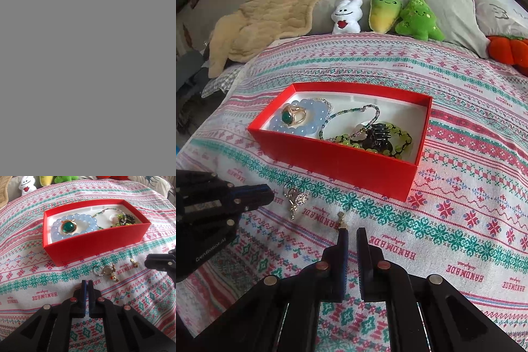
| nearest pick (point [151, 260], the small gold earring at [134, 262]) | Point [151, 260]. |
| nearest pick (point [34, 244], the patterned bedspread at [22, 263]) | The patterned bedspread at [22, 263]. |
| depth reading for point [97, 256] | 14.5 cm. |
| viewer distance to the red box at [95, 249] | 13.1 cm. |
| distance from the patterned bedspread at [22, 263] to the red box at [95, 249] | 13.6 cm. |
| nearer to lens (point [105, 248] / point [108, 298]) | Point [108, 298]. |
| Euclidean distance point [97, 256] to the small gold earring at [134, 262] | 7.0 cm. |
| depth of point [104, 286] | 12.5 cm. |
